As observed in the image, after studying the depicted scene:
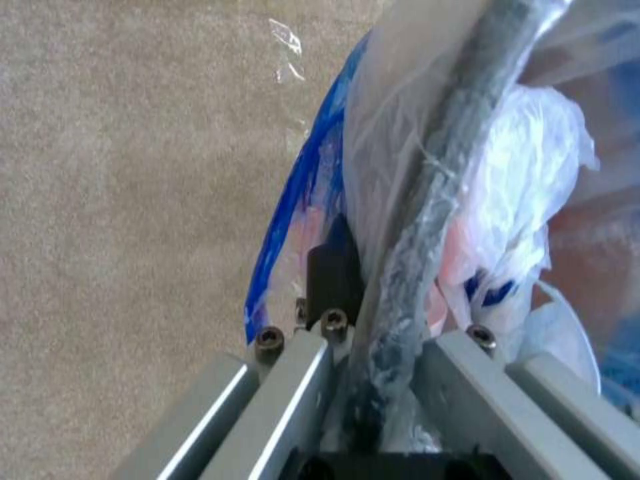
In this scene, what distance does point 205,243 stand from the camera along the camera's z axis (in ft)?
1.483

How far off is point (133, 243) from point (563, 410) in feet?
1.513

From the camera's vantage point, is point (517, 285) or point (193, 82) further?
point (193, 82)

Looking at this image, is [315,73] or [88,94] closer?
[88,94]

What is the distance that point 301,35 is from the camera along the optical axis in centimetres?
51.2

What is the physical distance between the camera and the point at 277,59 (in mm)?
498

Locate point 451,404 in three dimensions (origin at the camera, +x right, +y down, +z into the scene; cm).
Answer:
(3.6, 3.4, 8.8)

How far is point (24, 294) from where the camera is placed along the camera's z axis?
1.262 ft

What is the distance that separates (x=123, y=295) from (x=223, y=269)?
0.418 ft

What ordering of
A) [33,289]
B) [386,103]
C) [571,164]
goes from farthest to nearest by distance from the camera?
[33,289], [571,164], [386,103]

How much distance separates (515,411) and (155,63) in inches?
19.82

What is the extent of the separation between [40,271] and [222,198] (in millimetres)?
225

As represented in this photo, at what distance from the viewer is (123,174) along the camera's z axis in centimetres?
42.4

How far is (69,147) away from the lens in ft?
1.331

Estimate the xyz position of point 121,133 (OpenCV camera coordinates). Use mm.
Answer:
(-261, -105, 425)

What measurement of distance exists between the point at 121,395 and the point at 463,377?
17.89 inches

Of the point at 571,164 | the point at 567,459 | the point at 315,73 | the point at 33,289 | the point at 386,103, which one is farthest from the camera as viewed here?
the point at 315,73

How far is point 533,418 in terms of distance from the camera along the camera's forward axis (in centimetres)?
7.0

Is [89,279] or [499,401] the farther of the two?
[89,279]

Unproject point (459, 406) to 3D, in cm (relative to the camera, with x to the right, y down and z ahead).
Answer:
(3.7, 3.3, 8.4)

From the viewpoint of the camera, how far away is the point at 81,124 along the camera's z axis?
1.349 feet

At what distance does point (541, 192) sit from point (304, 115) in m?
0.388

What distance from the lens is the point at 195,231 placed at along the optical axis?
17.69 inches
